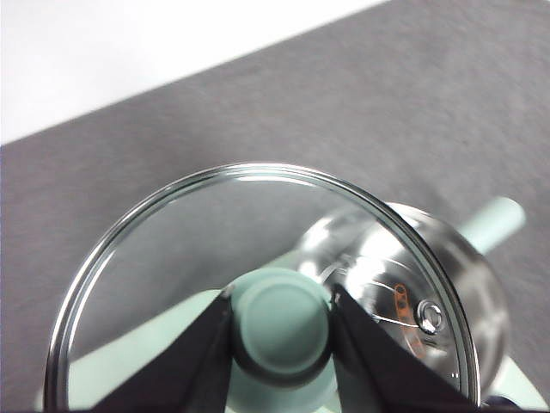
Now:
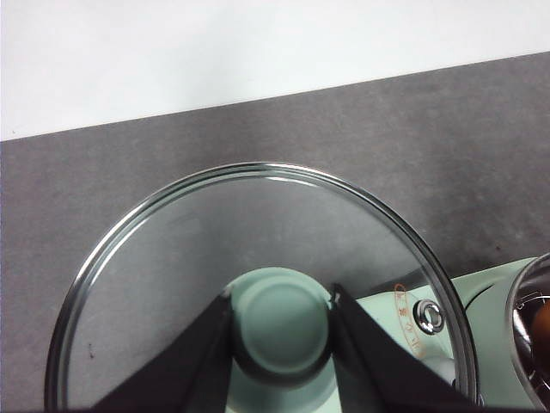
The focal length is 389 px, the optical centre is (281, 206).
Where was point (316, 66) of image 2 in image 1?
[120, 72]
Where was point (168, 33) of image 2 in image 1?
out of view
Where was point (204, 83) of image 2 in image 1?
out of view
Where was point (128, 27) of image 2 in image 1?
out of view
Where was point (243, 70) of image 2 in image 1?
[32, 93]
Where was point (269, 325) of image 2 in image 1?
moved
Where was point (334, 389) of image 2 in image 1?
moved
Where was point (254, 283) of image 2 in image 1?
moved
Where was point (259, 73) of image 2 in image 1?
[54, 92]
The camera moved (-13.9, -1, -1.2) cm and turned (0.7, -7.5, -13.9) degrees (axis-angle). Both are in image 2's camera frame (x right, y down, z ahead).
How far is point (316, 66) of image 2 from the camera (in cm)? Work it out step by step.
In image 1: (120, 72)
Lens distortion: small
Corrected for the turn = (120, 72) rotated by (-0.7, 7.5, 13.9) degrees = (211, 55)
Parallax in x = 211 − 316 = -105 px
Pixels from centre = 211 − 281 = -70 px
Depth = (focal length × move right − pixels from centre × move ahead) / parallax = (389 × (-13.9) − (-70) × (-1.2)) / (-105) = (-5407.1 − 84) / (-105) = -5491.1 / (-105) = 52.3 cm
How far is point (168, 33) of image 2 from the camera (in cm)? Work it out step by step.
In image 1: out of view, so can't triangulate
Estimated depth ≈ 42.1 cm
